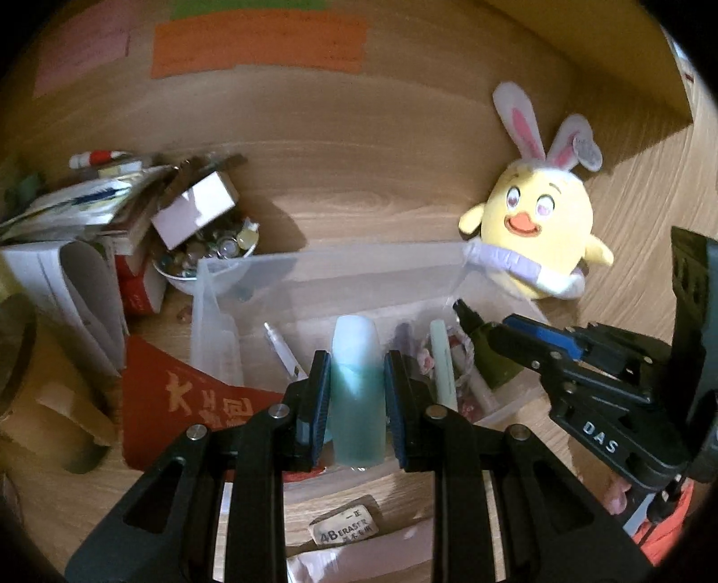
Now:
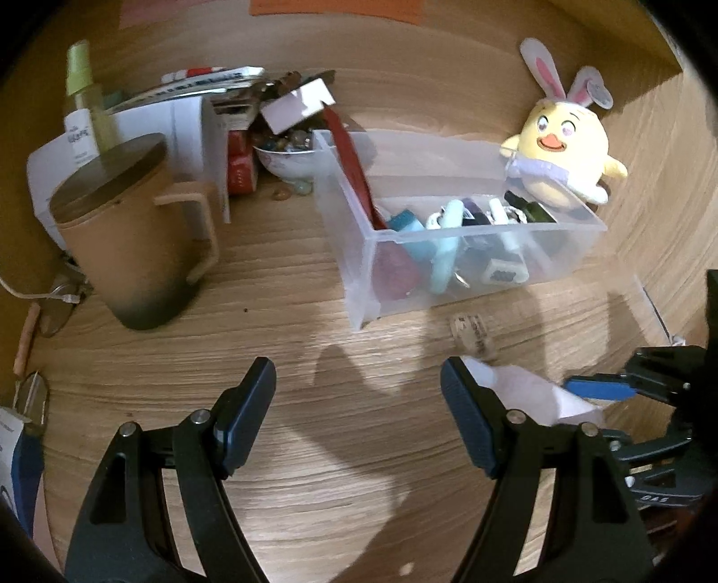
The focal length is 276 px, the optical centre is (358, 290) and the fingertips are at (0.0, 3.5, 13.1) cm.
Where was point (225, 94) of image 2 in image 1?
[99, 220]
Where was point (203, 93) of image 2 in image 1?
[70, 232]
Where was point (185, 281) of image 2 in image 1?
[93, 445]
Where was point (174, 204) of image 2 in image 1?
[53, 410]
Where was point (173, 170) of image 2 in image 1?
[60, 322]
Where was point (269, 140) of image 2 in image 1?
[165, 255]
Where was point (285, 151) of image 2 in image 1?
[180, 275]
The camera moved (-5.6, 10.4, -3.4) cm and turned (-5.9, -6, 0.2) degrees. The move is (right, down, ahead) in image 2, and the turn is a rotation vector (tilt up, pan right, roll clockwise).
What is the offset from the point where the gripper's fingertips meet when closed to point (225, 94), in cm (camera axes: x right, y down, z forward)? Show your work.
In image 1: (99, 220)
Lens distortion: too large to triangulate
Estimated depth ≈ 15.6 cm
Right of the camera ≈ -10.3 cm
Down from the camera ≈ -15.2 cm
From the fingertips = (right, down, depth) − fingertips = (-10.3, -15.2, 15.6) − (0.0, 3.5, 13.1) = (-10.3, -18.7, 2.5) cm
Would the fingertips close on that exact spot? no
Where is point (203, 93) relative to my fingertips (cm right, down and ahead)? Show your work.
In image 1: (70, 232)
Lens distortion: too large to triangulate
Estimated depth ≈ 14.2 cm
Right of the camera ≈ -11.5 cm
Down from the camera ≈ -14.6 cm
From the fingertips = (right, down, depth) − fingertips = (-11.5, -14.6, 14.2) − (0.0, 3.5, 13.1) = (-11.5, -18.1, 1.1) cm
Would the fingertips close on that exact spot? no
